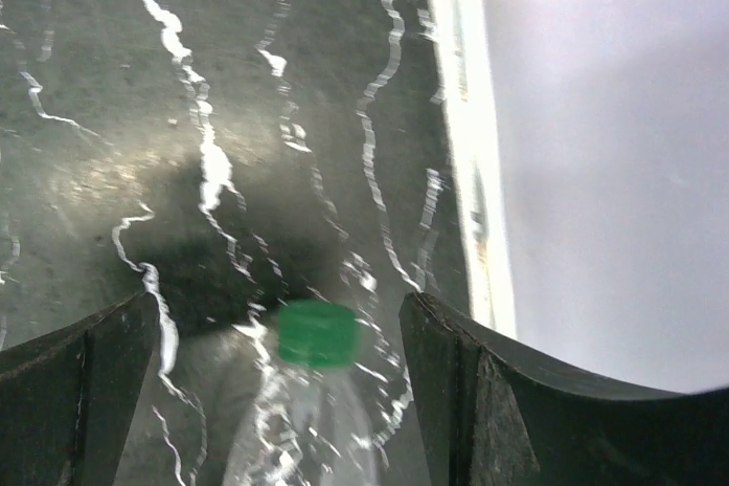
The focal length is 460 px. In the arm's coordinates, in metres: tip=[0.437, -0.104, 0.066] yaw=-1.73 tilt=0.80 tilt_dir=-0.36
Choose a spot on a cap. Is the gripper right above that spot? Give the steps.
Cap: at (316, 323)
Spot straight below the gripper: (258, 276)
Offset right in the image ≈ 0.022 m
Offset up in the image ≈ -0.019 m
Image right, in the arm's axes = (cos(yaw), sin(yaw)) = (cos(-1.73), sin(-1.73)) = (-0.159, -0.987)
Image up, in the arm's axes = (-sin(yaw), cos(yaw)) = (0.987, -0.159)
Move = offset right × image right + offset up × image up = 0.022 × (-0.159, -0.987) + (-0.019) × (0.987, -0.159) = (-0.022, -0.019) m
Goal = tip + move = (0.437, -0.104) + (-0.022, -0.019) = (0.415, -0.123) m
Distance to move = √((-0.022)² + (-0.019)²) = 0.029 m
Lined up (within 0.02 m)? 0.029 ≥ 0.02, so no
